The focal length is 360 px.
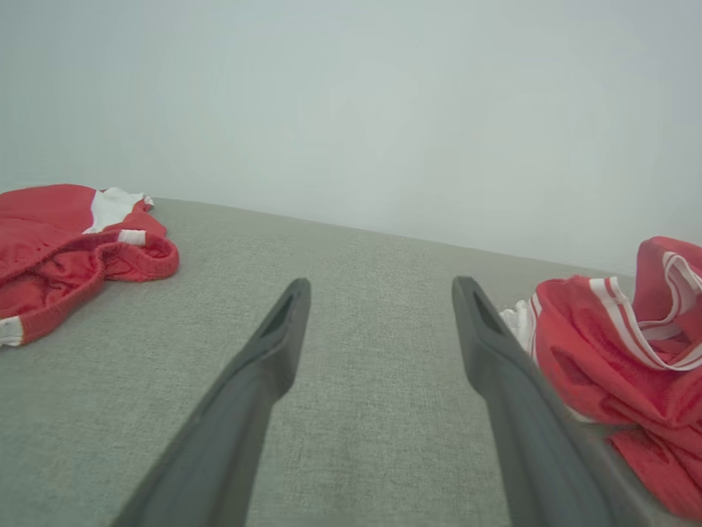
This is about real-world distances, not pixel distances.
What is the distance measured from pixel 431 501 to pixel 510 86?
59.2cm

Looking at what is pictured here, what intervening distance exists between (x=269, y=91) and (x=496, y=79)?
14.03 inches

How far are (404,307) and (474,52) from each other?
445 mm

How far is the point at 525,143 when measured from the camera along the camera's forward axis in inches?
23.24

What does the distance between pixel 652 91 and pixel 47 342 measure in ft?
2.723

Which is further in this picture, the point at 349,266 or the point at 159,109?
the point at 159,109

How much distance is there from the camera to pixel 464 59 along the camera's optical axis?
1.784 feet

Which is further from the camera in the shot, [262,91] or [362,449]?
[262,91]

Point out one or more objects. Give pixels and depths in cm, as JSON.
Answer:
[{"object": "garment", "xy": [684, 372], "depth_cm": 19.9}]

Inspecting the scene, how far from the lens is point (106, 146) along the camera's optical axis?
62.4 cm

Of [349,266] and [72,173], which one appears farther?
[72,173]

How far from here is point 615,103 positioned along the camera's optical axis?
0.556 metres

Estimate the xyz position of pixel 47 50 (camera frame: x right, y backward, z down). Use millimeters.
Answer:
(-464, -561, -325)

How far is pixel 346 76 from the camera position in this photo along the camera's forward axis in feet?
1.848

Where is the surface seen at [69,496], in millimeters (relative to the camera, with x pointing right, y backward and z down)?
(-137, -169, 113)

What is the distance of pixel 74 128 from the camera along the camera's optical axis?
2.007 feet

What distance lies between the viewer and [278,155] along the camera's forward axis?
2.035 feet

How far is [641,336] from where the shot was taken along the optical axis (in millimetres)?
213
